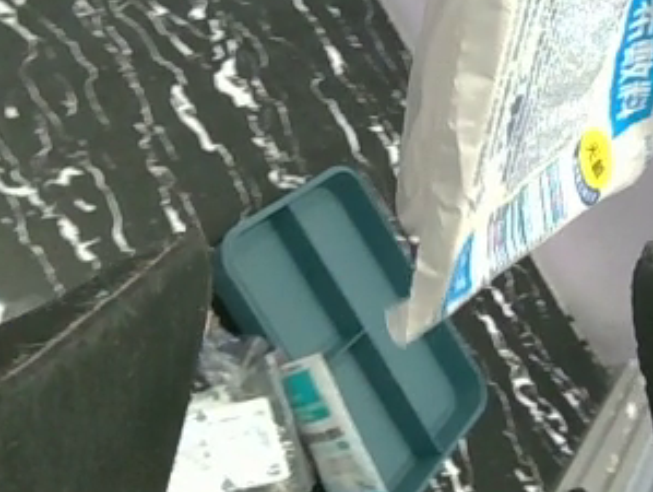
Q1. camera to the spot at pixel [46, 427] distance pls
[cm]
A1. About 9.4 centimeters.

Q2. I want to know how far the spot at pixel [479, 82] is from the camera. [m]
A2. Roughly 0.137 meters.

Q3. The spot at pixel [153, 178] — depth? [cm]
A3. Maybe 56.3 centimeters.

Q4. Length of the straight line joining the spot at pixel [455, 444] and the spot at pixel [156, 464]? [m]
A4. Best guess: 0.520 meters.

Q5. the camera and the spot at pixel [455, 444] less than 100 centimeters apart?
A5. Yes

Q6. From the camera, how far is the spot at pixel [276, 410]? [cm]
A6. I'd say 54.8 centimeters.

